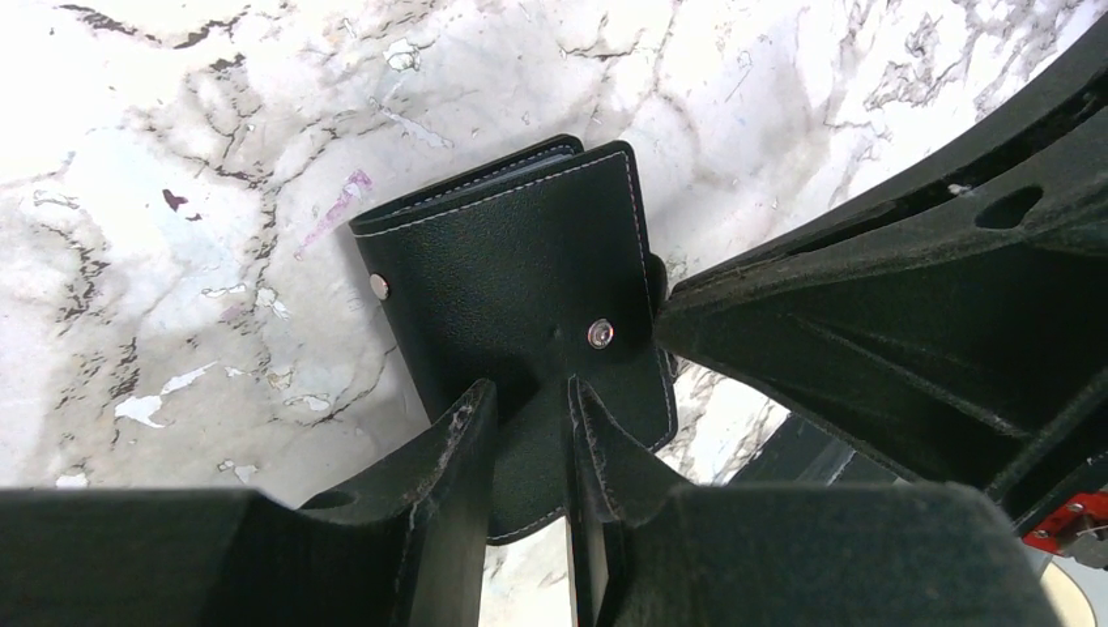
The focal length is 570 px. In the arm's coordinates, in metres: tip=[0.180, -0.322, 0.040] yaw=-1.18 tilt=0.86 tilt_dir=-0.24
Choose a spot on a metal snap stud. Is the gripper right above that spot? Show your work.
Metal snap stud: pixel (601, 332)
Going straight down, the gripper lands at: (517, 384)
Error right in the image ≈ 0.026 m
Error up in the image ≈ 0.012 m
Image right, in the arm's axes = (cos(yaw), sin(yaw)) = (cos(-1.18), sin(-1.18)) = (0.381, -0.925)
Image up, in the arm's axes = (-sin(yaw), cos(yaw)) = (0.925, 0.381)
Move = error right × image right + error up × image up = 0.026 × (0.381, -0.925) + 0.012 × (0.925, 0.381) = (0.021, -0.019) m
New position = tip + move = (0.180, -0.322) + (0.021, -0.019) = (0.201, -0.341) m
Length of the move = √(0.021² + (-0.019)²) = 0.028 m
Lined up (within 0.02 m)? 0.028 ≥ 0.02, so no
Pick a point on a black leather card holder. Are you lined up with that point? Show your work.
Black leather card holder: pixel (510, 257)
Going straight down, the gripper lands at: (517, 384)
Error right in the image ≈ -0.003 m
Error up in the image ≈ 0.035 m
Image right, in the arm's axes = (cos(yaw), sin(yaw)) = (cos(-1.18), sin(-1.18)) = (0.381, -0.925)
Image up, in the arm's axes = (-sin(yaw), cos(yaw)) = (0.925, 0.381)
Move = error right × image right + error up × image up = -0.003 × (0.381, -0.925) + 0.035 × (0.925, 0.381) = (0.031, 0.016) m
New position = tip + move = (0.180, -0.322) + (0.031, 0.016) = (0.211, -0.306) m
Length of the move = √(0.031² + 0.016²) = 0.035 m
Lined up (within 0.02 m)? 0.035 ≥ 0.02, so no
